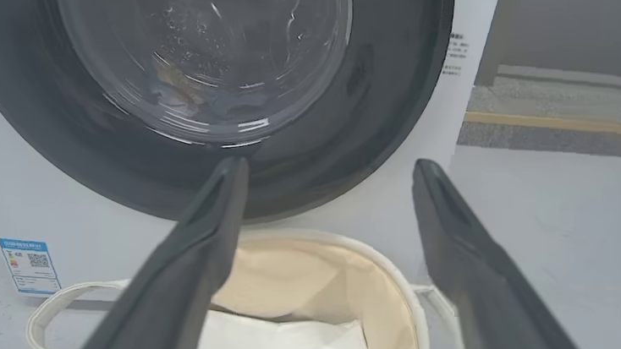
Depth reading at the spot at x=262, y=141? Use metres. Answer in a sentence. I'd estimate 0.507 m.
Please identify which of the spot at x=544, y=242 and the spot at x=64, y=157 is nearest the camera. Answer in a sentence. The spot at x=64, y=157 is nearer the lens.
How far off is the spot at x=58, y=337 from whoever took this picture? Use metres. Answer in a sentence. The depth is 0.661 m.
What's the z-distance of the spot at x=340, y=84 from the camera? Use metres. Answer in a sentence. It's about 0.453 m away.
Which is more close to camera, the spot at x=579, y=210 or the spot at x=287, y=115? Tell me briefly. the spot at x=287, y=115
